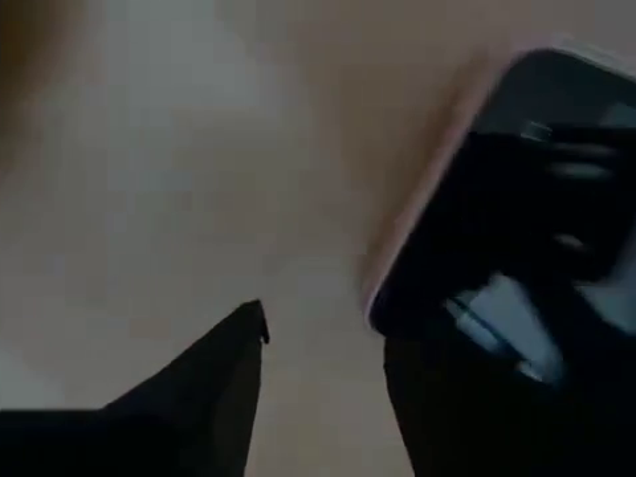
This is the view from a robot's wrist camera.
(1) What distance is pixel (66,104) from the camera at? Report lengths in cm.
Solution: The estimated depth of pixel (66,104) from the camera is 10.5 centimeters.
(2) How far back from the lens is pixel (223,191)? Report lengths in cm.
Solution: Relative to the camera, pixel (223,191) sits at a depth of 11.5 centimeters.
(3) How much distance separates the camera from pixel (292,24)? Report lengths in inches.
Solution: The camera sees pixel (292,24) at a depth of 3.7 inches.
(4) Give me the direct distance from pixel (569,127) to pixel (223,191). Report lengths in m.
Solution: Straight-line distance, pixel (569,127) to pixel (223,191): 0.087 meters.
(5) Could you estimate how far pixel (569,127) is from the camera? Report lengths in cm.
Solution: The camera sees pixel (569,127) at a depth of 10.8 centimeters.
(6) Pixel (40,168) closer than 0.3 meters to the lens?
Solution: Yep.
